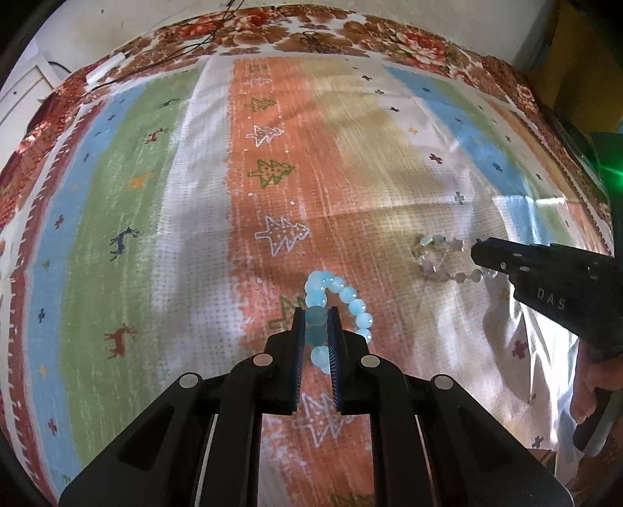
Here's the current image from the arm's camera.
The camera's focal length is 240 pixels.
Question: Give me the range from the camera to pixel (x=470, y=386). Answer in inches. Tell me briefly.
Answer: Pixel (x=470, y=386) is at a depth of 5.7 in.

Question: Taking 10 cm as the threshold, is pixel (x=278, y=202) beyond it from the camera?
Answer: yes

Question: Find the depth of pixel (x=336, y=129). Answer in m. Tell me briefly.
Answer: In camera coordinates, pixel (x=336, y=129) has a depth of 0.250 m.

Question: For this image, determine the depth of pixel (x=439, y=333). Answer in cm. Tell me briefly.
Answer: Pixel (x=439, y=333) sits 16.2 cm from the camera.

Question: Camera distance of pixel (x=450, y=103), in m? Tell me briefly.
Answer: From the viewpoint of this photo, pixel (x=450, y=103) is 0.356 m away.

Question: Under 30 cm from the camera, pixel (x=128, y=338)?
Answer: yes

